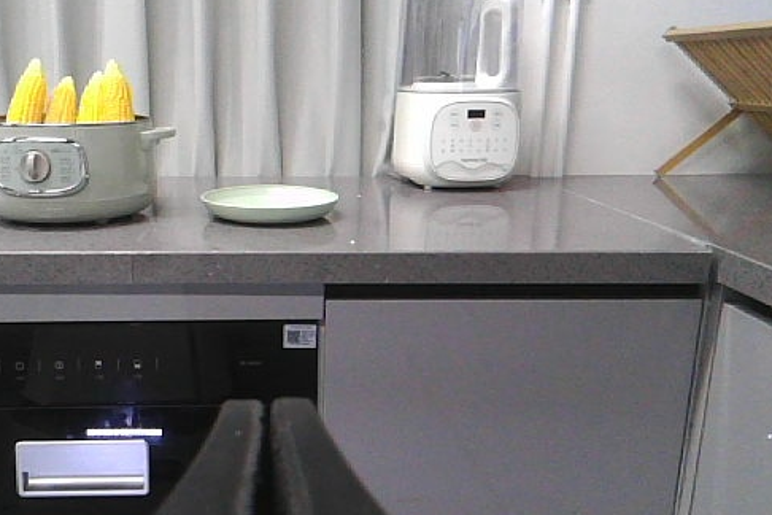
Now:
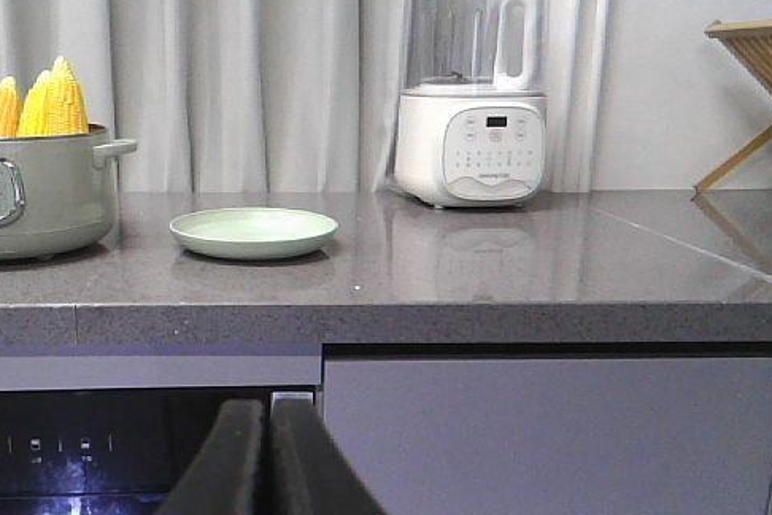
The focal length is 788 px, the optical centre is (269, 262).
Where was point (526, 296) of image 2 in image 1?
[486, 248]
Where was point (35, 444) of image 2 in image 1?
[98, 364]
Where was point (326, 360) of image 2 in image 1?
[327, 299]
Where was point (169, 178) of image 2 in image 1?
[196, 164]
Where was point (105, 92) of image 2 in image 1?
[143, 89]
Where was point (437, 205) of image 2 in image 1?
[426, 186]
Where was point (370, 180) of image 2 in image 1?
[371, 166]
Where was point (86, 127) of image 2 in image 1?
[133, 117]
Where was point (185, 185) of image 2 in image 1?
[209, 170]
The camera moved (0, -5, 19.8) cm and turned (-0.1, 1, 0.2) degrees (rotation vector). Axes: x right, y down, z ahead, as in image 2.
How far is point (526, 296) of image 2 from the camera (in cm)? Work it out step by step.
Match in image 1: (486, 248)
Lens distortion: small
Without the rotation = (486, 248) rotated by (0.1, -1, -0.2) degrees = (471, 246)
Shift in x = 471 - 526 = -55 px
Pixels from centre = 471 - 269 = 202 px
Depth = (focal length * move right - pixels from centre * move ahead) / shift = (788 * 0 - 202 * 19.8) / (-55) = (0 - 3999.6) / (-55) = -3999.6 / (-55) = 72.7 cm
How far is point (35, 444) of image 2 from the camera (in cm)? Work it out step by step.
Match in image 1: (98, 364)
Lens distortion: small
Without the rotation = (98, 364) rotated by (0.1, -1, -0.2) degrees = (84, 364)
Shift in y = 364 - 444 = -80 px
Pixels from centre = 364 - 262 = 102 px
Depth = (focal length * move down - pixels from centre * move ahead) / shift = (788 * (-5) - 102 * 19.8) / (-80) = (-3940 - 2019.6) / (-80) = -5959.6 / (-80) = 74.5 cm
